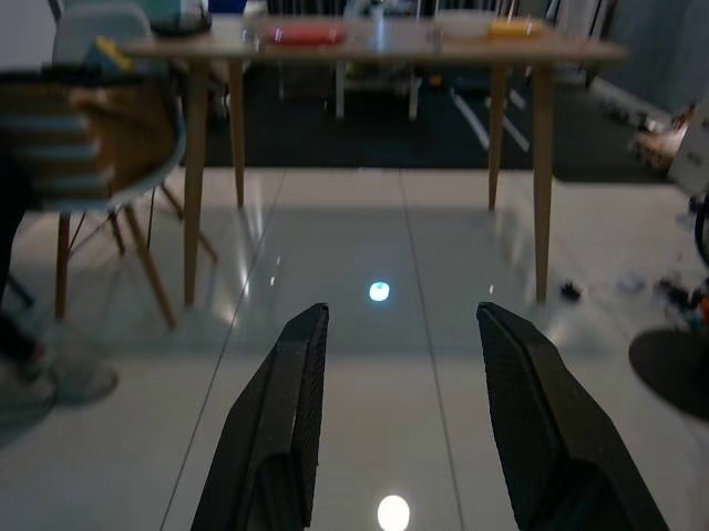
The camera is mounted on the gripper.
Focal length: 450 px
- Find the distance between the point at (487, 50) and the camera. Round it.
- About 95 centimeters.
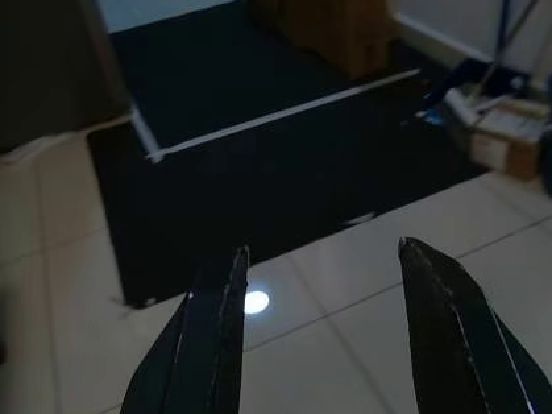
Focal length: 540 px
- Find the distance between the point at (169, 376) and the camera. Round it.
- About 7 centimeters.
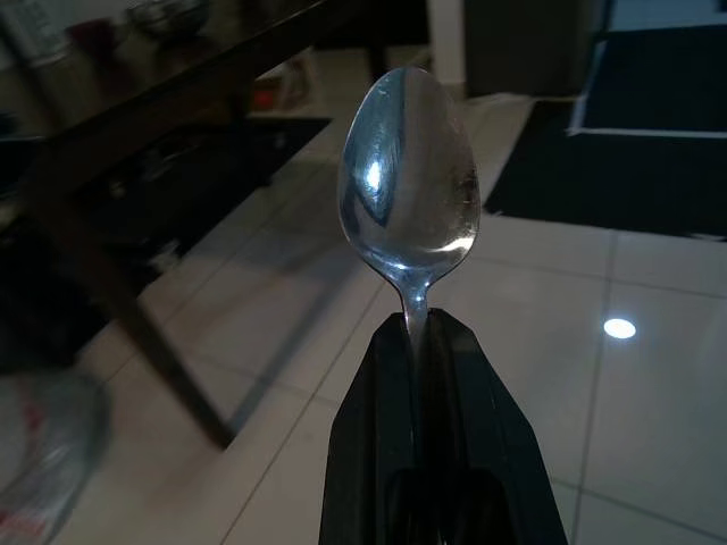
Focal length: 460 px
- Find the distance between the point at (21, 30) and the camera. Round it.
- About 100 centimeters.
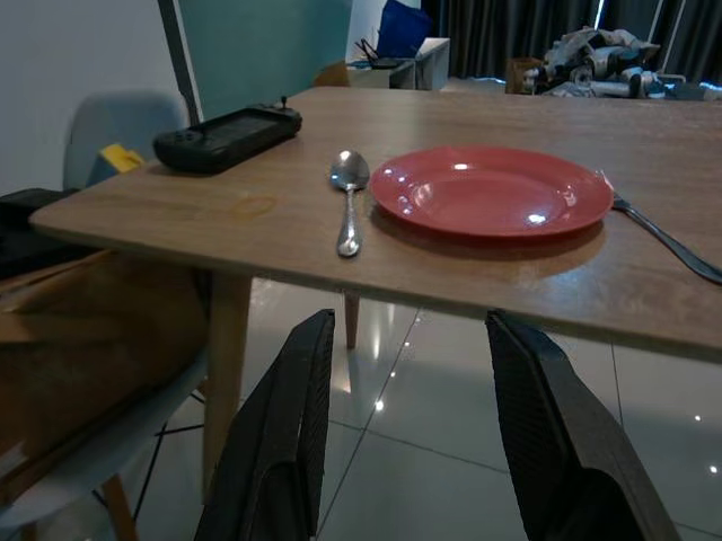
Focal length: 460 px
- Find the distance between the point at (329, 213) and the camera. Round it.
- About 39 centimeters.
